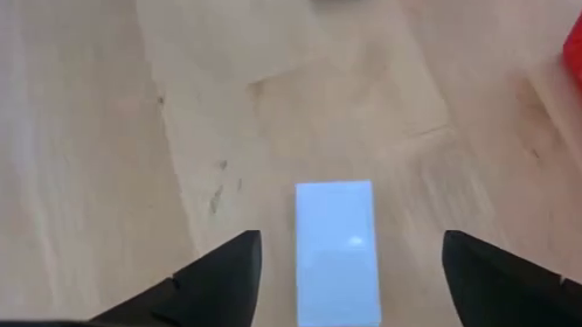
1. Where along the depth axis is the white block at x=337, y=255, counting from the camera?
15.5 cm
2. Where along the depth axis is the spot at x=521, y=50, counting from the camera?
19.5 cm
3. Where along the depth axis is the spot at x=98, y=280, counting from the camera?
18.0 cm
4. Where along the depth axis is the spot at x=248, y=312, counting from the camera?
9.2 cm
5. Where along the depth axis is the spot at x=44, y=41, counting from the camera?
22.2 cm
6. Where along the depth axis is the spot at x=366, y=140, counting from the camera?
18.8 cm
